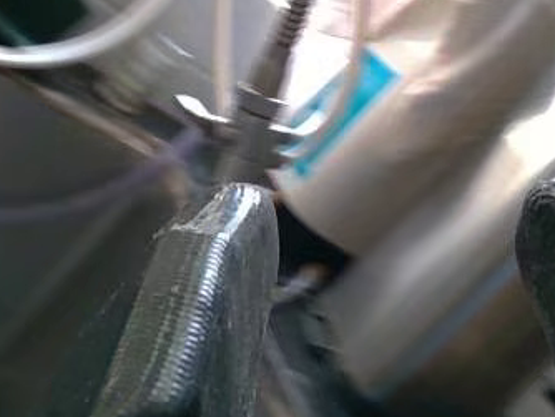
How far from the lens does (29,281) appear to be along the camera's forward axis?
50.9 centimetres

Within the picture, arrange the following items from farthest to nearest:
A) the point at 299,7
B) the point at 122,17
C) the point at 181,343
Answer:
the point at 122,17 > the point at 299,7 > the point at 181,343

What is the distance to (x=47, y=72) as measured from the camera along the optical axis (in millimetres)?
428

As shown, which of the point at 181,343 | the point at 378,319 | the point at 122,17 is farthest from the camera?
the point at 122,17

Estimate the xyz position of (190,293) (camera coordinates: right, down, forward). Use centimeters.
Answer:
(-0.8, 0.8, 6.7)

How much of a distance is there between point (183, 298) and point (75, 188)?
42.8 centimetres

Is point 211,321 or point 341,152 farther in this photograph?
point 341,152

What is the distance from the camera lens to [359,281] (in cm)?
42.0

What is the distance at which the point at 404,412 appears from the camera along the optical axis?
0.39m

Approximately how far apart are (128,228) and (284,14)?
0.21m

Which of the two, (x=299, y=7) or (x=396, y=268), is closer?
(x=299, y=7)

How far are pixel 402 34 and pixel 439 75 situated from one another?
0.191ft

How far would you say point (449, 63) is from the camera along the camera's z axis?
428 millimetres

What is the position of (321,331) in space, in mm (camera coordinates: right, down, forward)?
(28, 75, 407)

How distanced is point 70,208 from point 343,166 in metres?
0.19

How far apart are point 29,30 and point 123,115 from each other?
3.11 inches

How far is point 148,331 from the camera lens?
64 mm

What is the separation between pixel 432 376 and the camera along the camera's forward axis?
1.249 feet

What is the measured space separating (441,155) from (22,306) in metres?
0.33

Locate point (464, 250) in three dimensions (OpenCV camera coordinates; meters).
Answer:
(0.107, 0.024, 0.369)

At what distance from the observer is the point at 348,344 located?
39.1cm

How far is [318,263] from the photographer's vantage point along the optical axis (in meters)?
0.46

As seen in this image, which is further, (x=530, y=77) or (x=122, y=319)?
(x=530, y=77)
